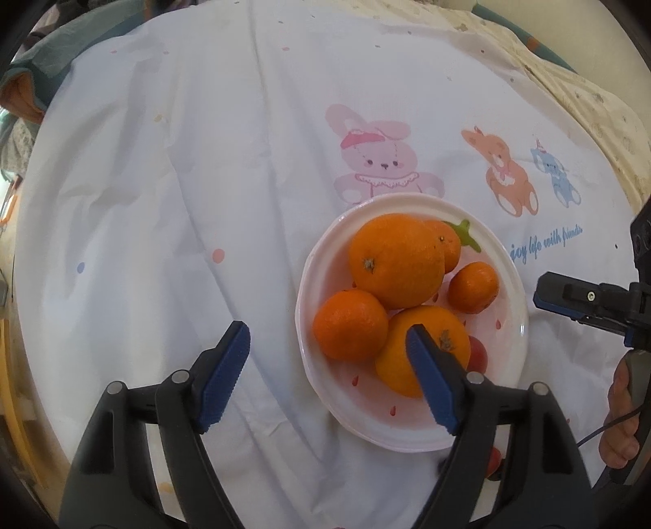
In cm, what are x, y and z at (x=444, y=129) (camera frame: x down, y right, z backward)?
(-16.0, 14.3, -24.9)

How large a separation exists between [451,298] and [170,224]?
22.6 cm

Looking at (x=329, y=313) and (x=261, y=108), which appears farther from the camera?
(x=261, y=108)

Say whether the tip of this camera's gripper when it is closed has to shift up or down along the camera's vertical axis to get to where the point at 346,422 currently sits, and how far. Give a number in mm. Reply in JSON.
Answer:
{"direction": "down", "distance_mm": 61}

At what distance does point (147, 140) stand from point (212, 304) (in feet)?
0.588

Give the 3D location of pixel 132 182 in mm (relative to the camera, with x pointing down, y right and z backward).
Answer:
(-70, -171, -164)

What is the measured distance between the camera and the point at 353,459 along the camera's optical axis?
12.9 centimetres

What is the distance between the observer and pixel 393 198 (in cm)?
18.8

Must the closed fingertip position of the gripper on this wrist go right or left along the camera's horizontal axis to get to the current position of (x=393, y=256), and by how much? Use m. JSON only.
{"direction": "right", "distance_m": 0.038}

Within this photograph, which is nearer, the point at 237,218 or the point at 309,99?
the point at 237,218

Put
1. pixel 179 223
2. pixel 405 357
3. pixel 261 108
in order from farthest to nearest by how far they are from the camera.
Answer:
pixel 261 108, pixel 179 223, pixel 405 357

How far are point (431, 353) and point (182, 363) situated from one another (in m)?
0.140

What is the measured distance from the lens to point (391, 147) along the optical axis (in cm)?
22.8

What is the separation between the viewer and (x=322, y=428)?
13.4cm

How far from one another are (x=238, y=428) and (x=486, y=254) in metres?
0.238

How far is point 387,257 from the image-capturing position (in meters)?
0.138

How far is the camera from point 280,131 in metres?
0.207

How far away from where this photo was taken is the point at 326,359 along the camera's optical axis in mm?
145

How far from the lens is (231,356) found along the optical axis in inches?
3.55

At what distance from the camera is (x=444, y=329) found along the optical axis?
0.129m

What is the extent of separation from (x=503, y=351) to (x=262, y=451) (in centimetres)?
20.2

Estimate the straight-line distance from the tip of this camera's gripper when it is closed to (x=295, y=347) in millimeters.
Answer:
35

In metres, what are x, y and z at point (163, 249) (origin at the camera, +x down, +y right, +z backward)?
(-0.008, -0.117, -0.153)

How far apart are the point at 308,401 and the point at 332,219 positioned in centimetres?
13.1

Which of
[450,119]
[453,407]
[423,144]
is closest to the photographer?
[453,407]

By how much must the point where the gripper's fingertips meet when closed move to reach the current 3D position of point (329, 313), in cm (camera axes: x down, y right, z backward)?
(-0.7, 0.2, -0.3)

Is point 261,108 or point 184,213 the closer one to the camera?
point 184,213
